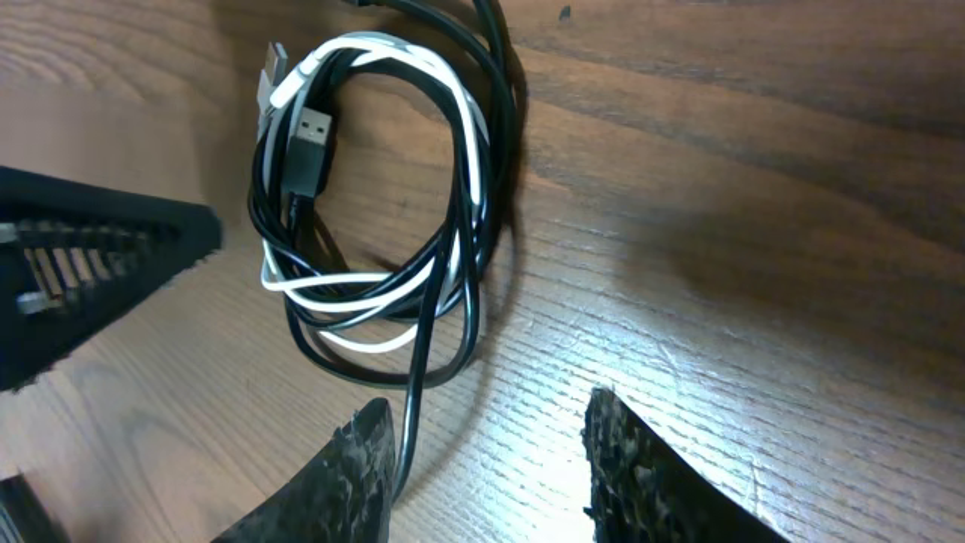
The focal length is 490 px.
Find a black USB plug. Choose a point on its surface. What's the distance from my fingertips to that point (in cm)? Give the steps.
Where the fingertips would meet: pixel (476, 449), depth ≈ 9.5 cm
Black USB plug: pixel (312, 142), depth ≈ 18.8 cm
Forward = object depth - fingertip depth = 18.8 - 9.5 = 9.3 cm
Right of the fingertips ≈ -6.3 cm
Down from the fingertips ≈ -8.4 cm
Straight-line distance = √(forward² + right² + down²) = √(9.3² + (-6.3)² + (-8.4)²) = 14.0 cm
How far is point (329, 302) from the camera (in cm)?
18.2
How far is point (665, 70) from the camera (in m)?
0.123
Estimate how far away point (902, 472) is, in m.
0.102
